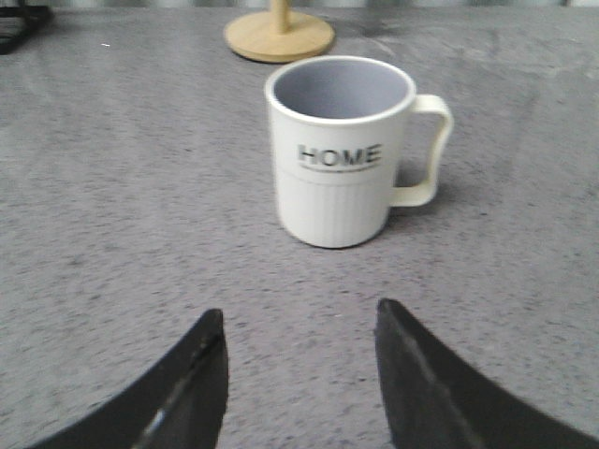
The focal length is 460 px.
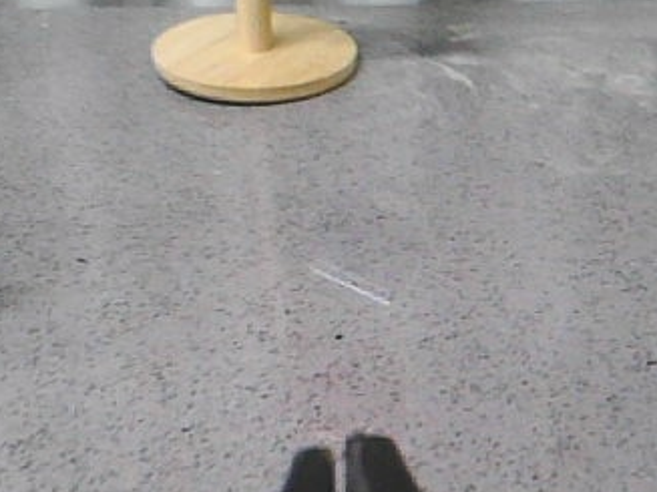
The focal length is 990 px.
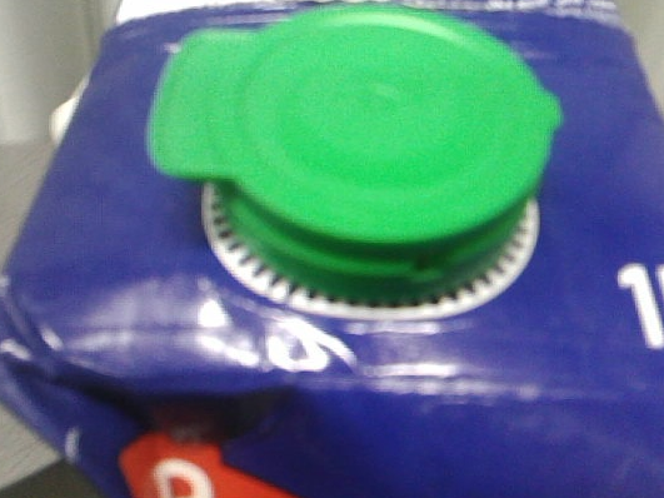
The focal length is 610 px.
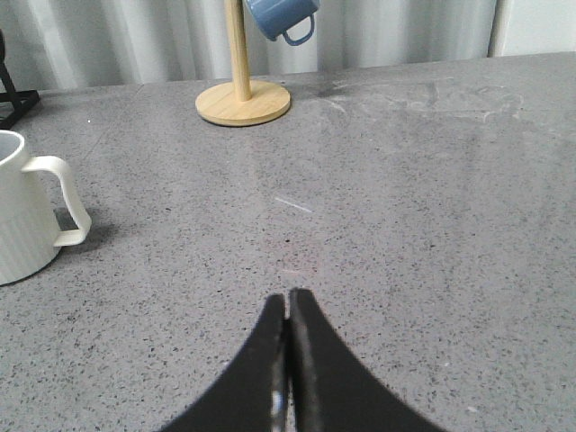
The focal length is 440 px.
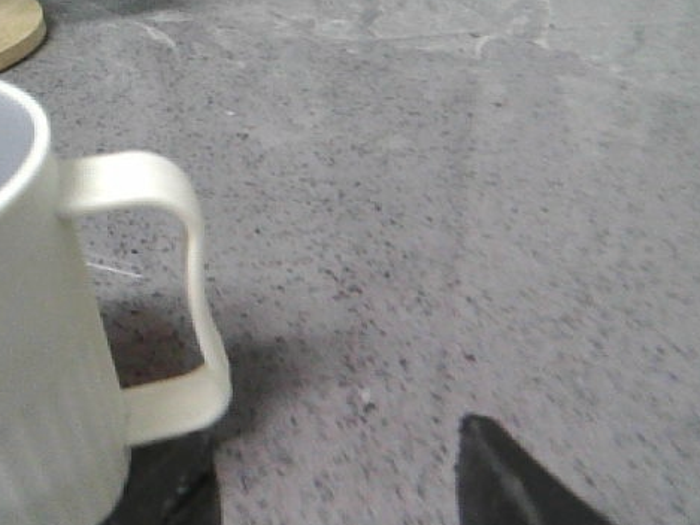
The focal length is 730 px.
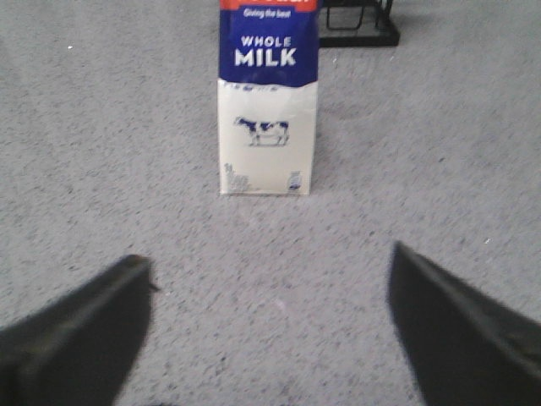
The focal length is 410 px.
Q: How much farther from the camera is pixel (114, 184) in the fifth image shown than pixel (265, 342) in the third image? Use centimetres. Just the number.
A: 9.0
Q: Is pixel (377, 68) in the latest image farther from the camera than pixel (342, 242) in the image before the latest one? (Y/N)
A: Y
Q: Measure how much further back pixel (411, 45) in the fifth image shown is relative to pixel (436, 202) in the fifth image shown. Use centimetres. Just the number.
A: 11.7
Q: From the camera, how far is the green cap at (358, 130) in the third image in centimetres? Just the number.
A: 5.8
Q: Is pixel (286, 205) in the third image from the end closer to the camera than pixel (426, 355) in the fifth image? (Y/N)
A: N
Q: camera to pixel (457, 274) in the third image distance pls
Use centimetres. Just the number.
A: 5.7
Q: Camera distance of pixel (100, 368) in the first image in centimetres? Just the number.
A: 23.9
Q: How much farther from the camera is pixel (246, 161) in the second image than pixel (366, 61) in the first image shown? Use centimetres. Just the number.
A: 22.2
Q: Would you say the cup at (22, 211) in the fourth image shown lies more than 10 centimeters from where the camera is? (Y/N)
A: Y
